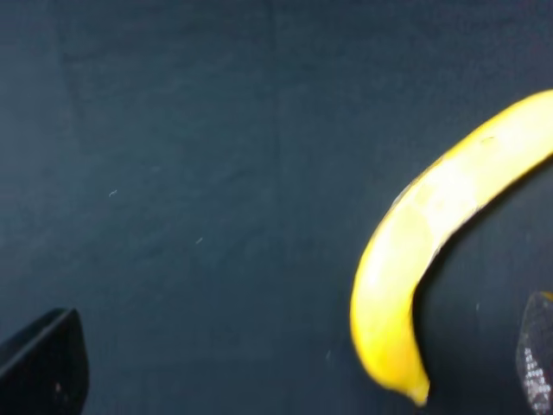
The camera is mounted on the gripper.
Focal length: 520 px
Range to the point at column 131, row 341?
About 315 mm

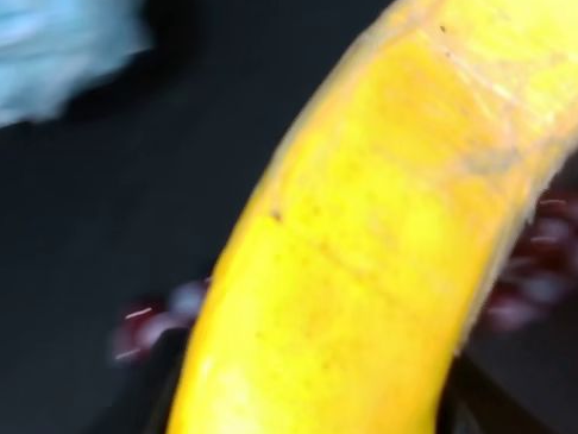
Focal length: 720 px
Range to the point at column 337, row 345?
About 75 mm

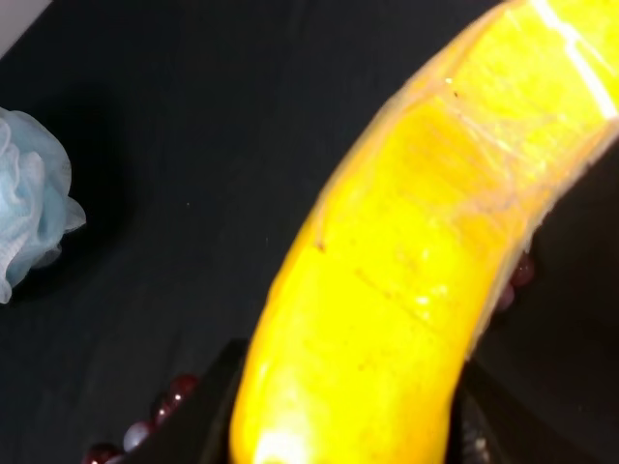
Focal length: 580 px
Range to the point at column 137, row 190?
About 337 mm

